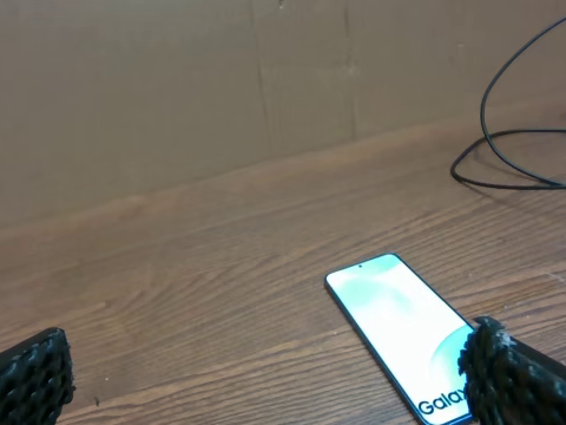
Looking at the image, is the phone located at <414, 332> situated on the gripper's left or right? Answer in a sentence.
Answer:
To grasp the phone located at <414, 332>, the jaws have to slide right.
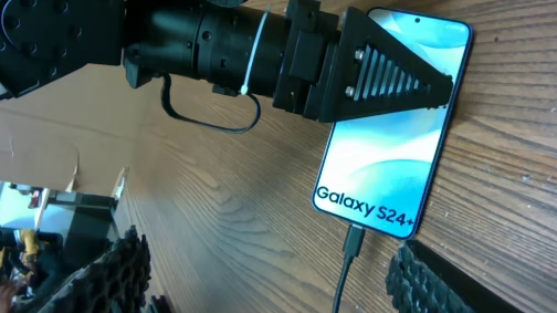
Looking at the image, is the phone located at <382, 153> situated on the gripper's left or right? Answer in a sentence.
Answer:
To grasp the phone located at <382, 153>, the jaws have to slide right.
